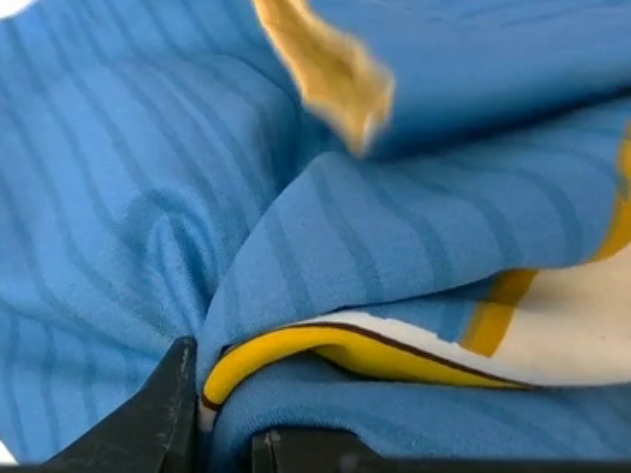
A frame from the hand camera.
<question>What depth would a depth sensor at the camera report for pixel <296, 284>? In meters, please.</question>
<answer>0.116 m</answer>
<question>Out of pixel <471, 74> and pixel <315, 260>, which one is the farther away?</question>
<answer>pixel <471, 74></answer>
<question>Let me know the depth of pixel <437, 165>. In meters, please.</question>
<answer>0.158 m</answer>
